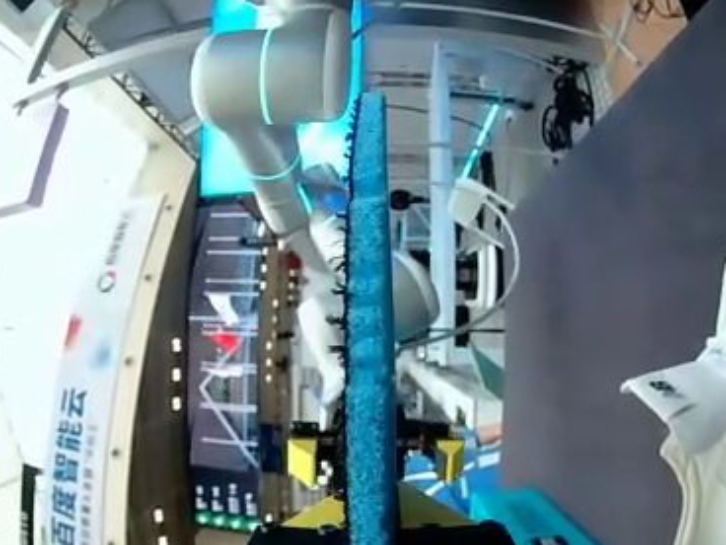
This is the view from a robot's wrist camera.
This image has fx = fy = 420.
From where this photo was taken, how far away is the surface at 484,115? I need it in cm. Approximately 378.6 centimetres
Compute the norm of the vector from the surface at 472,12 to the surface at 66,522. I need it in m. Approximately 7.226 metres
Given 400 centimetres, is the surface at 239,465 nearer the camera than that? No
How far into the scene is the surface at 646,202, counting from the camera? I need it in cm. Approximately 43.5 centimetres
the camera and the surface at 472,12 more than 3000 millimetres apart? No
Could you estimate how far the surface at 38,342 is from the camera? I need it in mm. Approximately 4314 millimetres
